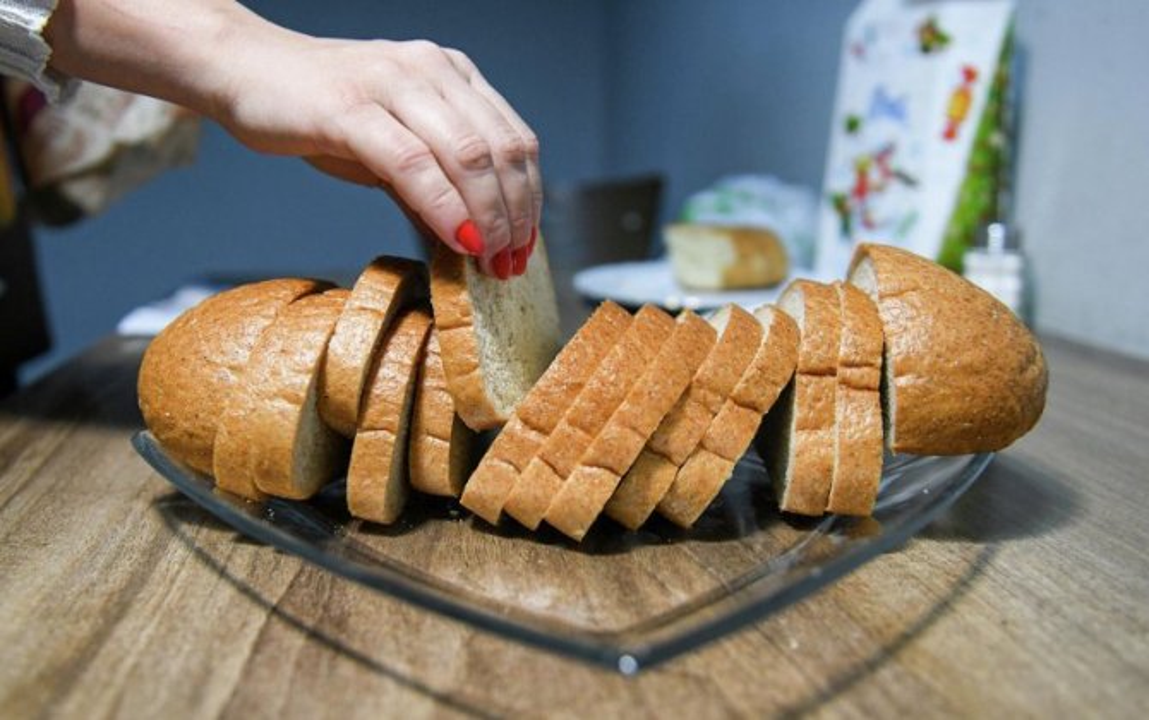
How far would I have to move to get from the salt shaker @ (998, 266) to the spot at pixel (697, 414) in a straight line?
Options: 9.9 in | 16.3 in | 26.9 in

16.3 in

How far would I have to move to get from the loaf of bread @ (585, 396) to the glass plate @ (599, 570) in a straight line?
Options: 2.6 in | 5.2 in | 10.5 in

2.6 in

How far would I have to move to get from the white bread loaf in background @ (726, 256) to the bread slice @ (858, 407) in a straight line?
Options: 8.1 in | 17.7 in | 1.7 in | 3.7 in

17.7 in

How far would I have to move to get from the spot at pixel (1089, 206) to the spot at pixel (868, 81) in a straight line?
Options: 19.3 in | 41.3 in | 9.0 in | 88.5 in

9.0 in

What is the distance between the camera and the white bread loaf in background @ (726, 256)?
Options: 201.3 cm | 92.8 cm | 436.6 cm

92.8 cm

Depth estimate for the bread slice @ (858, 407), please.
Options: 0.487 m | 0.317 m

0.487 m

